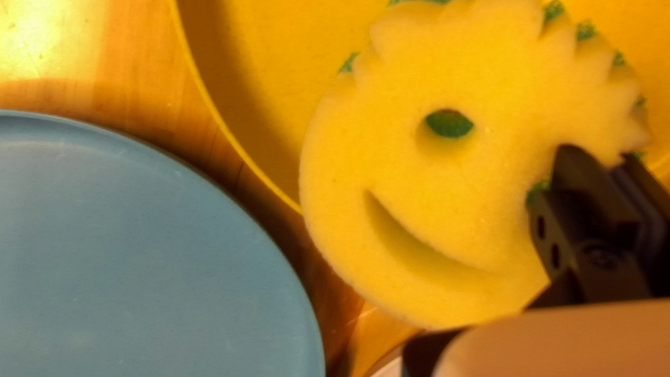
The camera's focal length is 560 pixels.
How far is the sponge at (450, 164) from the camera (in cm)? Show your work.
Physical size ≈ 9.1 cm
Endpoints: (360, 293), (554, 19)
Size in pixels = √((554 − 360)² + (293 − 19)²) = 336 px
Depth = focal length × physical size ÷ size in pixels = 560 × 9.1 ÷ 336 = 15.2 cm
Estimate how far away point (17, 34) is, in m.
0.224
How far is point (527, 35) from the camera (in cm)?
13.3
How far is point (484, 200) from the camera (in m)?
0.152
